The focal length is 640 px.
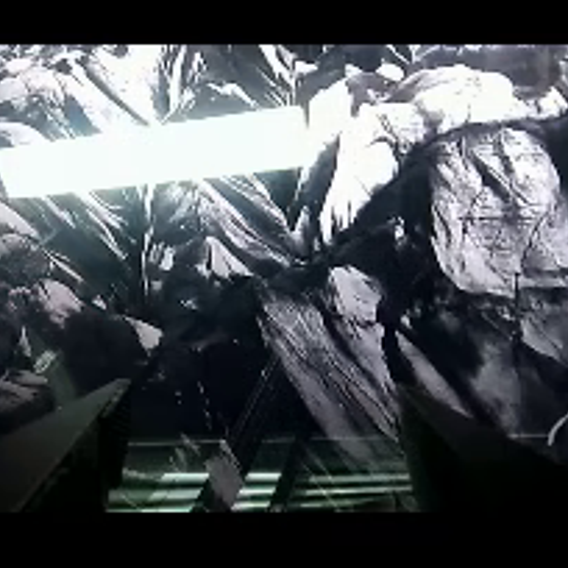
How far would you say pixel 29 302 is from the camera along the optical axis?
1.293ft

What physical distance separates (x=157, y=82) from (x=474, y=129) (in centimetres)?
15.0

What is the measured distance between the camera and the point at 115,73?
31.6 centimetres

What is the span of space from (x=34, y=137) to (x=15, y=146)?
0.57 inches

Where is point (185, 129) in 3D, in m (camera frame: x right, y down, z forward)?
(-0.049, -0.077, 0.320)

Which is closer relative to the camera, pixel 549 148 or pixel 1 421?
pixel 549 148

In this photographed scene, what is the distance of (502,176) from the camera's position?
11.56 inches

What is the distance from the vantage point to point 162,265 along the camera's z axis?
0.36m

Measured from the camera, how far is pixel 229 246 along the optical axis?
34.3 centimetres

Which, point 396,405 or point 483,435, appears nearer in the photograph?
point 483,435

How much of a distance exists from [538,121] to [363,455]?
20.7 cm

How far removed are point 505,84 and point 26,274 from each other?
0.28 metres

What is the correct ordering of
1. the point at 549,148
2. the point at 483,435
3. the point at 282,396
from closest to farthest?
the point at 483,435 → the point at 549,148 → the point at 282,396

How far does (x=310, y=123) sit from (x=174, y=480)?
0.849 ft

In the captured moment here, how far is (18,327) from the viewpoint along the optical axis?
15.95 inches

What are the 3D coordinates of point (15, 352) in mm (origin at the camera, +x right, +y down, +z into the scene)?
(-179, 45, 415)

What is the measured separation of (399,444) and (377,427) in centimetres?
1.6

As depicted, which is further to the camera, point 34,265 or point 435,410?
point 34,265

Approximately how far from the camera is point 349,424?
1.227 ft

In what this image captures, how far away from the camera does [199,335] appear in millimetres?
374

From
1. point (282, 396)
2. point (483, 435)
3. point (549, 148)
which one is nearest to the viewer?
point (483, 435)

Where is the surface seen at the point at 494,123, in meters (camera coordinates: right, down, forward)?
(0.090, -0.069, 0.285)

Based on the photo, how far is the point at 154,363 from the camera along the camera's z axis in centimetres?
39.1
